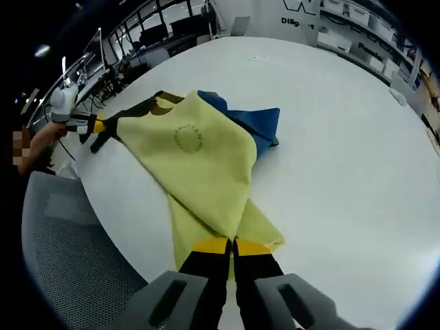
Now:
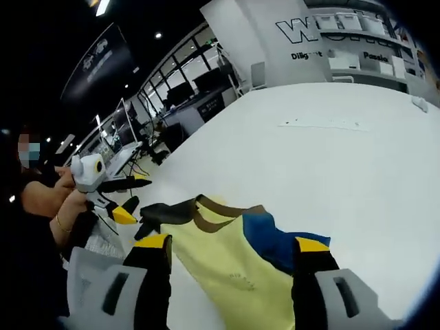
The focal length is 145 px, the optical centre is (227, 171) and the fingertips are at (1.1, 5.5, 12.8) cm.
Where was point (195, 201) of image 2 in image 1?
[155, 97]
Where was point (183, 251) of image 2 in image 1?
[135, 130]
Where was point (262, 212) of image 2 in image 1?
[217, 96]
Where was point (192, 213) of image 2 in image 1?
[150, 106]
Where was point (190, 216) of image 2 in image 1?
[148, 109]
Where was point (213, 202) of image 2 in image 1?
[172, 95]
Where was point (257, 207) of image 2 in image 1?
[212, 93]
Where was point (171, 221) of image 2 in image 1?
[129, 115]
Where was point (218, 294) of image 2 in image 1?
[164, 170]
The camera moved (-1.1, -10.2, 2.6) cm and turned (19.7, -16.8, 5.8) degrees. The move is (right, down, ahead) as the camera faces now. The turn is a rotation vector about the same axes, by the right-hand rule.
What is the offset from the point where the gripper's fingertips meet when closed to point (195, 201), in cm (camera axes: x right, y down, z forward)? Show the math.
Same point in image 1: (155, 97)
Lens distortion: too large to triangulate
Estimated depth ≈ 27.3 cm
Right of the camera ≈ -6.2 cm
Down from the camera ≈ 5.7 cm
From the fingertips = (right, down, depth) - fingertips = (-6.2, 5.7, 27.3) - (1.1, 5.5, 12.8) = (-7.3, 0.2, 14.5) cm
Would closing now pinch that exact spot? no
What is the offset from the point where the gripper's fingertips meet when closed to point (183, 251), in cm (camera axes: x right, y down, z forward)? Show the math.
Same point in image 1: (135, 130)
Lens distortion: too large to triangulate
Estimated depth ≈ 20.2 cm
Right of the camera ≈ -7.2 cm
Down from the camera ≈ 12.8 cm
From the fingertips = (right, down, depth) - fingertips = (-7.2, 12.8, 20.2) - (1.1, 5.5, 12.8) = (-8.3, 7.3, 7.4) cm
Would closing now pinch that exact spot? no
